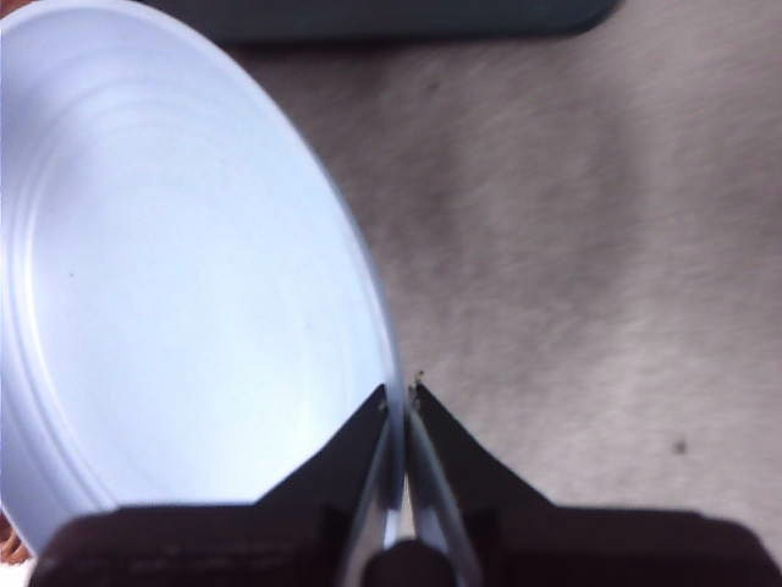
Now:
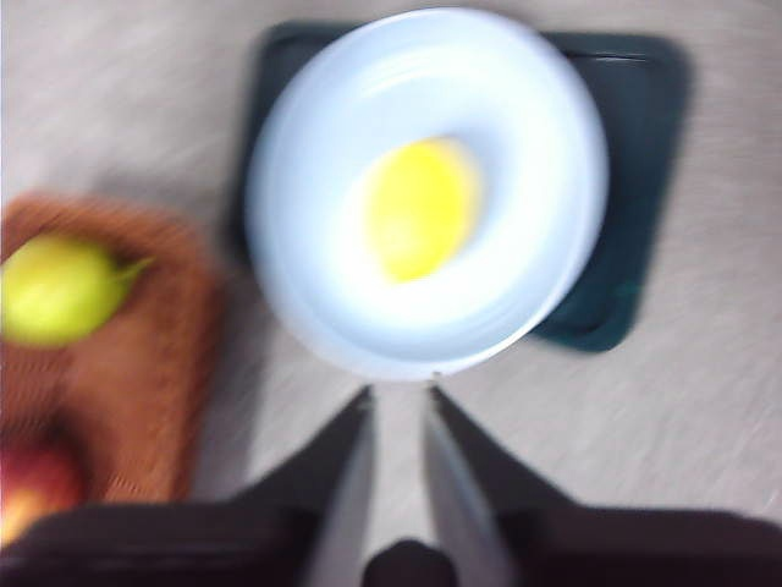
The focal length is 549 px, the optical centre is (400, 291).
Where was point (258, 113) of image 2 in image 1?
out of view
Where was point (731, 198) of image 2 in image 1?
out of view
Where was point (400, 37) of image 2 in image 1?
out of view
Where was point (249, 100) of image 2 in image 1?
out of view
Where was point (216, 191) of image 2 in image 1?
out of view
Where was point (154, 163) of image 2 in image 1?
out of view
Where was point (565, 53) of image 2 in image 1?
out of view
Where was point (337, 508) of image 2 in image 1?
on the gripper
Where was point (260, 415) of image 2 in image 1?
hidden
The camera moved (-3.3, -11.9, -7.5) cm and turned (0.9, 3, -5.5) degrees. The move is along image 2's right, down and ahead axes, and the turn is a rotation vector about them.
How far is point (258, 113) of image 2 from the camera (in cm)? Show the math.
In image 1: out of view, so can't triangulate
Estimated depth ~ 37.5 cm
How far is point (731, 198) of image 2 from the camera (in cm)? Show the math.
In image 1: out of view, so can't triangulate
Estimated depth ~ 26.0 cm
